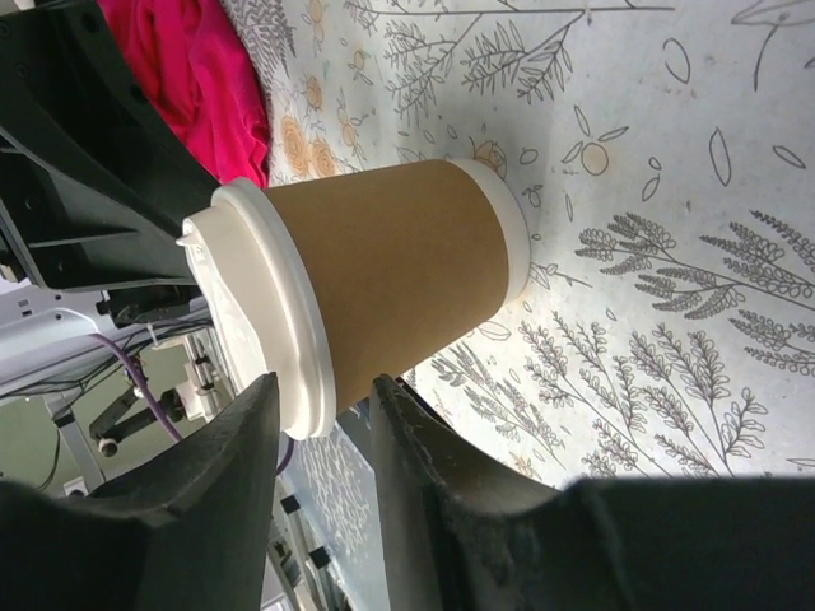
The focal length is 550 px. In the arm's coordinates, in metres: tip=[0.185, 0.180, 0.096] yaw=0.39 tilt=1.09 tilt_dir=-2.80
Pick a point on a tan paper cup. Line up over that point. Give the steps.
Tan paper cup: at (357, 266)
Where the gripper would land: (578, 269)
Gap right in the picture: about -0.025 m
Gap up in the picture: about 0.011 m
Picture right, in the arm's axes = (cos(yaw), sin(yaw)) = (cos(0.39), sin(0.39)) = (0.925, 0.380)
Picture up, in the arm's axes = (-sin(yaw), cos(yaw)) = (-0.380, 0.925)
Move = gap right * picture right + gap up * picture up = -0.025 * (0.925, 0.380) + 0.011 * (-0.380, 0.925) = (-0.027, 0.001) m
New position = tip + move = (0.185, 0.180) + (-0.027, 0.001) = (0.158, 0.181) m
Distance to move = sqrt((-0.027)^2 + 0.001^2) = 0.027 m
Lined up already (within 0.02 m)? 0.027 >= 0.02, so no
